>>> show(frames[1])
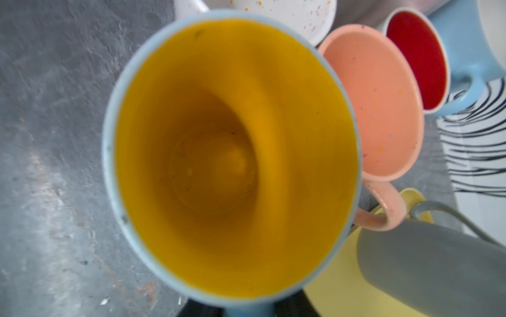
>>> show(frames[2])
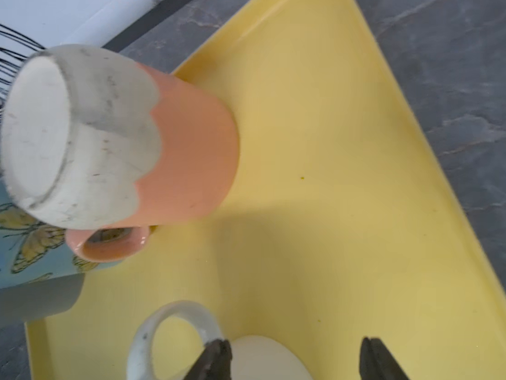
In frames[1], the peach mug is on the right.
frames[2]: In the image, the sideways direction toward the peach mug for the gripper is left.
